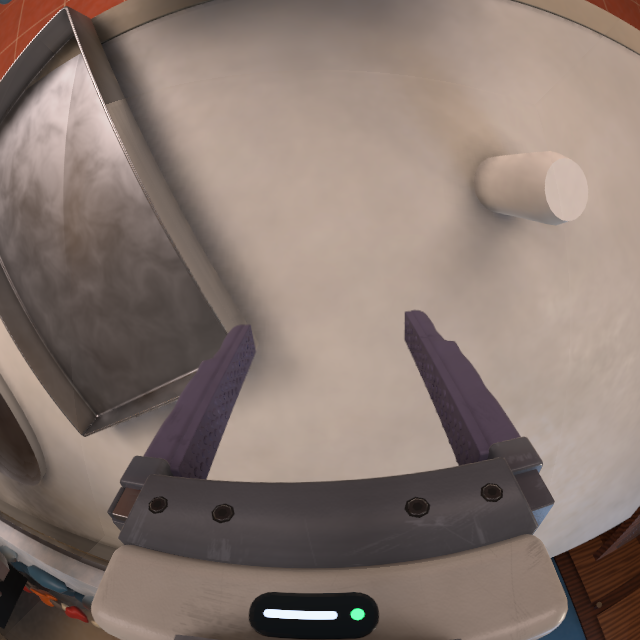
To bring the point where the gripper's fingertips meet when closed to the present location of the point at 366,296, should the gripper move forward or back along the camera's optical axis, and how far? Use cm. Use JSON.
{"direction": "forward", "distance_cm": 21.2}

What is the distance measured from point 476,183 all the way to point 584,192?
136 mm

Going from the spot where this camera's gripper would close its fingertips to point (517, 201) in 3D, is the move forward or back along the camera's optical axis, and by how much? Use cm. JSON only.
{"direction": "forward", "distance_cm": 7.5}

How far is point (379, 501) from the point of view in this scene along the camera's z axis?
2.06 inches

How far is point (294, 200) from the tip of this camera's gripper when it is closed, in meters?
0.221

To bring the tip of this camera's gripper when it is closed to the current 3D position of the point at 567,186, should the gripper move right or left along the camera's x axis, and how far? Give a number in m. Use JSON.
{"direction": "right", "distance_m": 0.208}

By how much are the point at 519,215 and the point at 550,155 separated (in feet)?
0.250

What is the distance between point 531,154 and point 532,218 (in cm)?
6.1

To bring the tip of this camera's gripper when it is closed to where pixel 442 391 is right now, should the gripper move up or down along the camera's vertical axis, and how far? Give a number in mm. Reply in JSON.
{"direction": "down", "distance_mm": 18}

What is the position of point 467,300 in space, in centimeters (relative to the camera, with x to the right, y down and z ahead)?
(18.9, -2.5, 37.9)

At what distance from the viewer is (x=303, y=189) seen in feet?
1.087

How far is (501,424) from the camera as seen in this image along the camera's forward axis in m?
0.077

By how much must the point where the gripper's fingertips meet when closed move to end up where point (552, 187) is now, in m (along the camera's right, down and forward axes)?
(0.190, -0.117, 0.032)

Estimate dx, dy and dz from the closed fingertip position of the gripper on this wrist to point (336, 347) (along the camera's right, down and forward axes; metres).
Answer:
(0.017, 0.029, 0.240)

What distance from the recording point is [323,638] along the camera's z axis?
28 millimetres

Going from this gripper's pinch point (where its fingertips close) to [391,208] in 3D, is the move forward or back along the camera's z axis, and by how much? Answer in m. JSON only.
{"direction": "forward", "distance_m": 0.169}

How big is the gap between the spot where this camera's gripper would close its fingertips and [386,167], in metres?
0.241

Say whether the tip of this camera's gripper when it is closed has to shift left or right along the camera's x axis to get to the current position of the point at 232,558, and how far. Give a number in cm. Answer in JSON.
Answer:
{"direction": "left", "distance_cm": 1.9}

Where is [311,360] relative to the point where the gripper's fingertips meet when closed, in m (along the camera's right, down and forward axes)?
(-0.016, 0.047, 0.248)

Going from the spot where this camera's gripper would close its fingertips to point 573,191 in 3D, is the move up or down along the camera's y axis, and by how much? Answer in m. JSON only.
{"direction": "up", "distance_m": 0.118}
